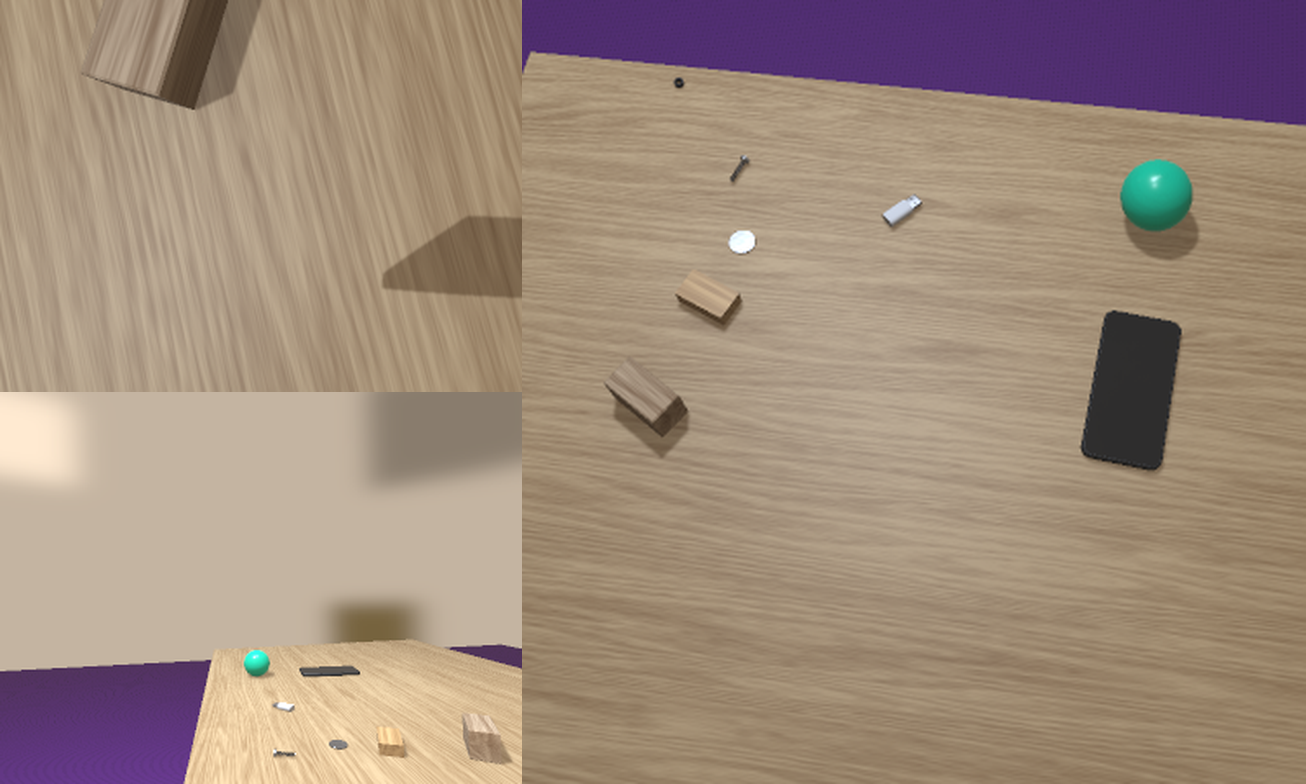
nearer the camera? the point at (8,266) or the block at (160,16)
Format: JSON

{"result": "block at (160,16)"}

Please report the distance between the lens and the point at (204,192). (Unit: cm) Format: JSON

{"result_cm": 27.0}

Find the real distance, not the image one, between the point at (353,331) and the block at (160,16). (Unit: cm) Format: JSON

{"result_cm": 14.5}

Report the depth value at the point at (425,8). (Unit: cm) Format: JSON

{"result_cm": 24.5}

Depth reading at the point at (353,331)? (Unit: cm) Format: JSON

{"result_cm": 25.2}

